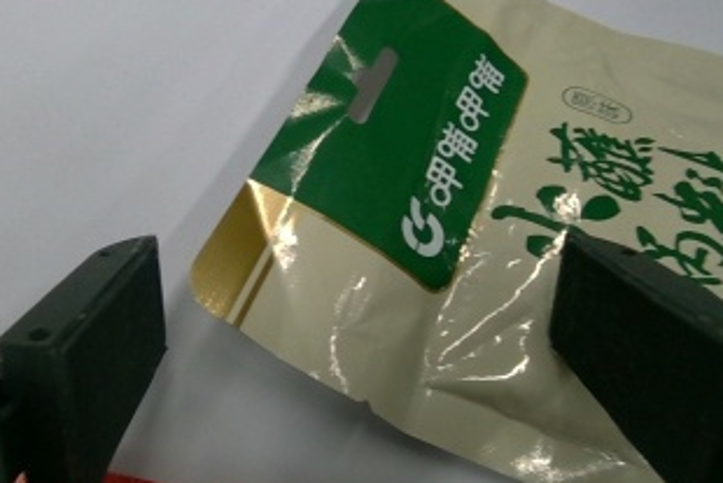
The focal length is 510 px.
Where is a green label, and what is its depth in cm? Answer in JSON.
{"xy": [388, 169], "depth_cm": 11.0}
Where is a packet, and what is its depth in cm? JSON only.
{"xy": [497, 124], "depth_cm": 12.7}
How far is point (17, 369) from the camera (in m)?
0.06
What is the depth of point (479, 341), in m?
0.10
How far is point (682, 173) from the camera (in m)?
0.12
